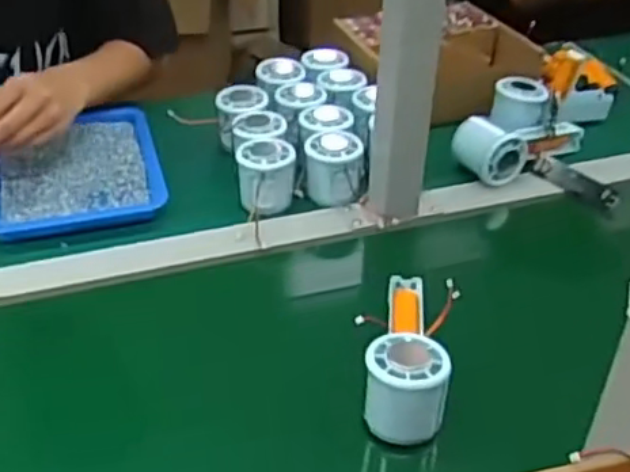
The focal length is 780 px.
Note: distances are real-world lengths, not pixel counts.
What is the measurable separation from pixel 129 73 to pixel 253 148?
232mm

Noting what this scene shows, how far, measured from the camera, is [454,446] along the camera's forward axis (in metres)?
0.917

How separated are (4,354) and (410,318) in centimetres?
64.3

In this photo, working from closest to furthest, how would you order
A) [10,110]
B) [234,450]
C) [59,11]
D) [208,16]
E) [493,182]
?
1. [10,110]
2. [493,182]
3. [59,11]
4. [234,450]
5. [208,16]

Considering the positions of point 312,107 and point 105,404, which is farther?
point 105,404

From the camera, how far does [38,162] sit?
0.831m

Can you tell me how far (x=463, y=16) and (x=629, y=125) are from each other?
0.834ft

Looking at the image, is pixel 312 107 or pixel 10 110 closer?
pixel 10 110

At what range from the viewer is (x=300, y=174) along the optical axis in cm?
80.7

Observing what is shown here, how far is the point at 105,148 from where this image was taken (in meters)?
0.851

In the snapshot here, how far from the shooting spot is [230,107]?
0.844 m

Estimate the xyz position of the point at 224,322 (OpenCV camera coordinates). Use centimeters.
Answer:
(-12.0, 11.5, 103.7)

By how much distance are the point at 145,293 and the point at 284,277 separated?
0.196m

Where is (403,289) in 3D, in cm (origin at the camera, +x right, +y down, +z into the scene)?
(7.4, 4.5, 65.7)

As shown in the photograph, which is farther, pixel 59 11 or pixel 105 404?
pixel 105 404

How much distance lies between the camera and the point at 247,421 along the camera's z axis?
3.374 ft

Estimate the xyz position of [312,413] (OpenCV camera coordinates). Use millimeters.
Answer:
(-3, 225, 996)

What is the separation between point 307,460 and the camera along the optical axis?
0.999 meters

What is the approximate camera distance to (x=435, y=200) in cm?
82.7

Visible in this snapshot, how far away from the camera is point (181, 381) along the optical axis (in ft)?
3.438

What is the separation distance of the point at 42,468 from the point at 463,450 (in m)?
0.559

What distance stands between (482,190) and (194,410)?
1.596ft

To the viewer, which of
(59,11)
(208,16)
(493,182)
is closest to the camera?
(493,182)
